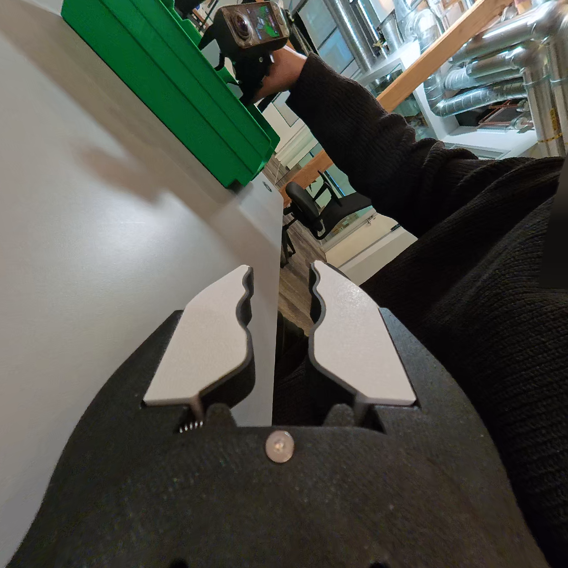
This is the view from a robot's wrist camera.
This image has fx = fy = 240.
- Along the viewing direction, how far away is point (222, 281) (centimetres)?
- ~11.0 cm
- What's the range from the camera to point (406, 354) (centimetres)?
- ~7.4 cm
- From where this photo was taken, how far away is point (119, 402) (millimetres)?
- ~62 mm
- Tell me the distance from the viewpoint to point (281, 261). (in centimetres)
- ~234.8 cm
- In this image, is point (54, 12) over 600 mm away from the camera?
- no
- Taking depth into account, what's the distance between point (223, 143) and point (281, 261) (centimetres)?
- ~200.4 cm
